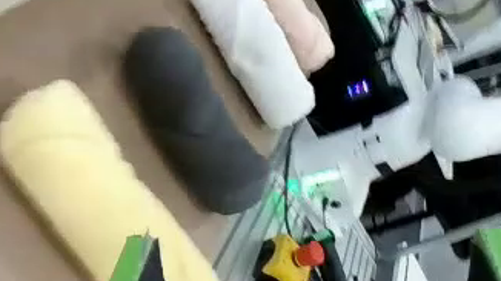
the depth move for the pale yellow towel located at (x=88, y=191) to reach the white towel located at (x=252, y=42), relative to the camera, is farther
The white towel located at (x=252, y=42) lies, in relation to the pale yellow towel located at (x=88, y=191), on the right side of it in the image.
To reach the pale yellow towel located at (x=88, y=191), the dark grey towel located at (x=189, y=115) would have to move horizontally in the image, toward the left.
